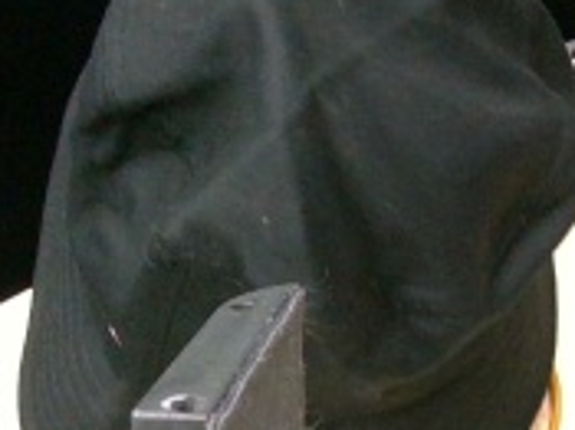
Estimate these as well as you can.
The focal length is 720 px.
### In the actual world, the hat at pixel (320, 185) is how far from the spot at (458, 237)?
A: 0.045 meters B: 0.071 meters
A

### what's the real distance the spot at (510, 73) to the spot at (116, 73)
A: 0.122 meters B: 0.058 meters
A

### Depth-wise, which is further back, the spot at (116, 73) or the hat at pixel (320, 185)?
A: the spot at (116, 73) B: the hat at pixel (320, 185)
A

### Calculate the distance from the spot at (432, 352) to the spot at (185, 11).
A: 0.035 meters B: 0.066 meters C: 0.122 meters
C

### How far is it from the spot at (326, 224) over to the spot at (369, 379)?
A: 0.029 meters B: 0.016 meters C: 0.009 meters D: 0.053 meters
D

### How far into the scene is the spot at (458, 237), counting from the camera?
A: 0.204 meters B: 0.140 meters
A

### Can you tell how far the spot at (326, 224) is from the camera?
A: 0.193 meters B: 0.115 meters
A

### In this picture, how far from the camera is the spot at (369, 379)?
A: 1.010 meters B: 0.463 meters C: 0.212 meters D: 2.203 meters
C

